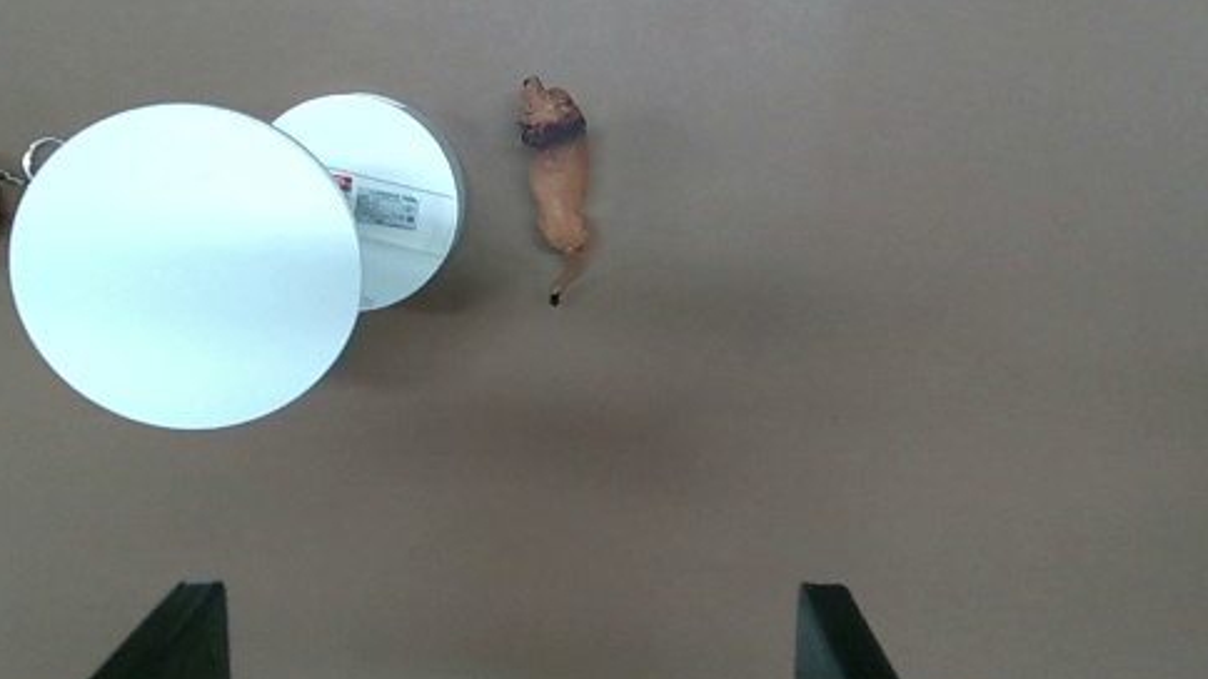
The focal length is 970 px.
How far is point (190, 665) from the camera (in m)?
0.135
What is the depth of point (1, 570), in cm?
59.6
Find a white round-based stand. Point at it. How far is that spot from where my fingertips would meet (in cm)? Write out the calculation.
Where the fingertips would meet: at (516, 606), depth: about 16.4 cm
White round-based stand: at (183, 248), depth: about 33.3 cm
Ahead = object depth - fingertip depth = 33.3 - 16.4 = 16.9 cm
Right of the fingertips: about -12.6 cm
Down from the fingertips: about -6.0 cm
Distance = sqrt(ahead^2 + right^2 + down^2) = sqrt(16.9^2 + (-12.6)^2 + (-6.0)^2) = 21.9 cm
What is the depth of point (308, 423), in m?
0.577
